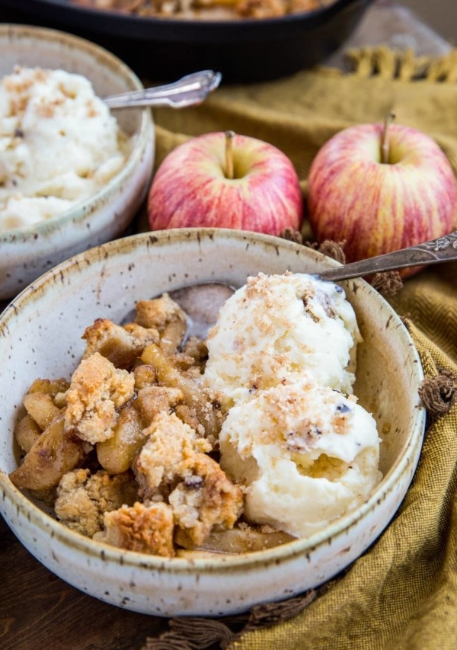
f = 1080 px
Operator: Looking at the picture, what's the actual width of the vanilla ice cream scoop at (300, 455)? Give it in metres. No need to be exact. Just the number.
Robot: 0.06
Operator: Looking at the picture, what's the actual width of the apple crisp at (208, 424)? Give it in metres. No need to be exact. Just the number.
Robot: 0.13
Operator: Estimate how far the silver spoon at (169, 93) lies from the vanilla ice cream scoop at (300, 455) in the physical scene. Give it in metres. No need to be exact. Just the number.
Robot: 0.26
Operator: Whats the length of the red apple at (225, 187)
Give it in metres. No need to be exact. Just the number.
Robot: 0.07
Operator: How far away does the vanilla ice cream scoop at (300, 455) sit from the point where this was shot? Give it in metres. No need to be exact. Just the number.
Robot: 0.39
